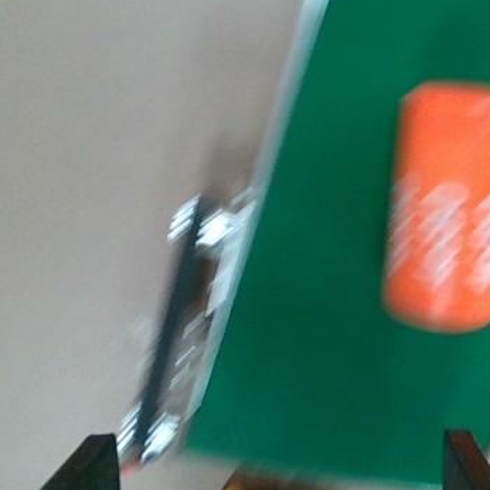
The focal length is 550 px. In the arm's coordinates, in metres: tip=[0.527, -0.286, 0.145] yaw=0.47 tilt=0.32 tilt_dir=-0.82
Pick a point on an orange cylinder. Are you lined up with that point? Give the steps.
Orange cylinder: at (470, 138)
Going straight down, the gripper lands at: (277, 309)
Gap right in the image: about 0.069 m
Gap up in the image: about 0.079 m
Image right, in the arm's axes = (cos(yaw), sin(yaw)) = (cos(0.47), sin(0.47)) = (0.892, 0.453)
Image up, in the arm's axes = (-sin(yaw), cos(yaw)) = (-0.453, 0.892)
Move = gap right * image right + gap up * image up = 0.069 * (0.892, 0.453) + 0.079 * (-0.453, 0.892) = (0.026, 0.102) m
Target = tip + move = (0.527, -0.286) + (0.026, 0.102) = (0.553, -0.184) m
Length of the move = sqrt(0.026^2 + 0.102^2) = 0.105 m
Lined up (within 0.02 m)? 0.105 >= 0.02, so no
